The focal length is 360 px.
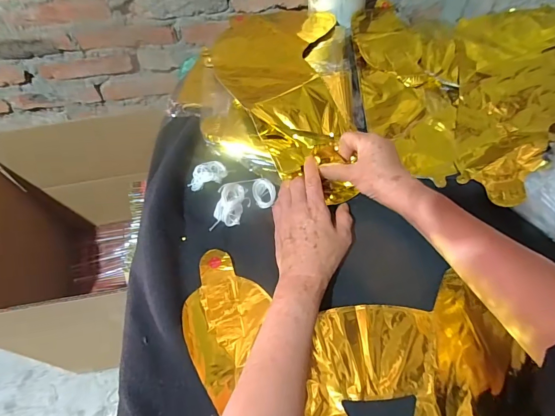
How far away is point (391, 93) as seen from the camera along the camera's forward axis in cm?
56.7

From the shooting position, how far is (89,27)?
2.568ft

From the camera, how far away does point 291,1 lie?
747mm

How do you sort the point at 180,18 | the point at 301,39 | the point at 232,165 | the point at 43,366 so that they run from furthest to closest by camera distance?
1. the point at 43,366
2. the point at 180,18
3. the point at 301,39
4. the point at 232,165

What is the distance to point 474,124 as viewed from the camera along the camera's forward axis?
52.7 cm

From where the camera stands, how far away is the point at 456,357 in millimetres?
378

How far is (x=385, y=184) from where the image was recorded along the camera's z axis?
1.320 feet

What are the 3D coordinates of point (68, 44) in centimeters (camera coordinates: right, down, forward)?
(-45.4, -35.6, 80.8)

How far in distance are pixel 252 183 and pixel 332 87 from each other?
0.634 feet

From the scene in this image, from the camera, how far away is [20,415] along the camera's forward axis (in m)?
1.015

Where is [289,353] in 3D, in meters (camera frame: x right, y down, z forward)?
(0.011, 0.129, 0.321)

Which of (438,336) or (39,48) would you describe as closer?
(438,336)

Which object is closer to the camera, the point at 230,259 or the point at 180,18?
the point at 230,259

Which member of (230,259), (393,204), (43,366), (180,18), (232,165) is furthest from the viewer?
(43,366)

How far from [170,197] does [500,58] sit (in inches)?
22.18

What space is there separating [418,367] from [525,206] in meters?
0.240

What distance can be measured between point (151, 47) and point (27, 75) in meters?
0.303

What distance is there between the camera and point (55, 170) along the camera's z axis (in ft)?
3.226

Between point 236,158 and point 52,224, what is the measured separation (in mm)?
752

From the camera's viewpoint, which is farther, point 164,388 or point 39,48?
point 39,48

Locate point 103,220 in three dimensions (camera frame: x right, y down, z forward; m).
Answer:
(-0.520, 0.038, 1.105)

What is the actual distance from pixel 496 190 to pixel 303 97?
29.1 centimetres

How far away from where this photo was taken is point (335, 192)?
496 mm
